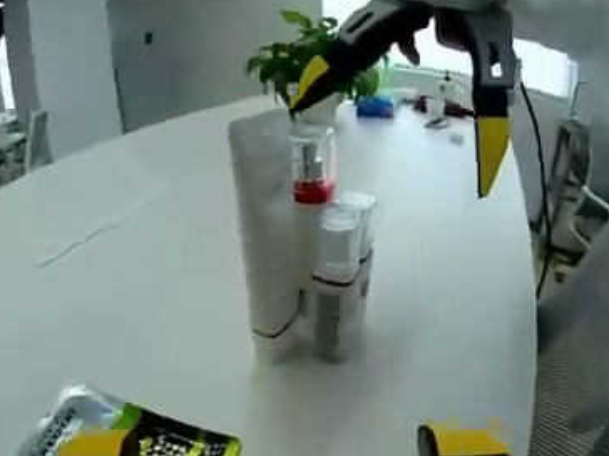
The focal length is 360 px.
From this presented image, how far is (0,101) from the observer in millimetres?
3221

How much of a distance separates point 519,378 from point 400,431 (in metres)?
0.12

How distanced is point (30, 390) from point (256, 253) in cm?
24.0

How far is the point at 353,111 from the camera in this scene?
127.2cm

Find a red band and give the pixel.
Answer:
(313,189)

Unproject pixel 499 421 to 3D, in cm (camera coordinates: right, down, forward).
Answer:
(15.2, 14.1, 21.1)

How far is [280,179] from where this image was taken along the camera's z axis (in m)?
0.21

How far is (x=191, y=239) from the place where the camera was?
43.9 centimetres

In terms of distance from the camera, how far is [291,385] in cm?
24.9

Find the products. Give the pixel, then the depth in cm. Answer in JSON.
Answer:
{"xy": [337, 286], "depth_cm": 23.0}

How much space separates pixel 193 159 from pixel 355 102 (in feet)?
1.98

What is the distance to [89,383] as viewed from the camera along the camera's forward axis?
0.23 metres

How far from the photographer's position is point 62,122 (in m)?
2.23

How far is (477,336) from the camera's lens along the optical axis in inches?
11.47

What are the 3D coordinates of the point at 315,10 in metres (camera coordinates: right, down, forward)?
(0.105, -1.607, 2.265)

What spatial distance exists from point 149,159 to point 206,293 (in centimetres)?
55.3

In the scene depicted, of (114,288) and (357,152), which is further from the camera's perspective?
(357,152)

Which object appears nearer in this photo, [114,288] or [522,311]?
[522,311]

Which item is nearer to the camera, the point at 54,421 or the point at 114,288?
the point at 54,421
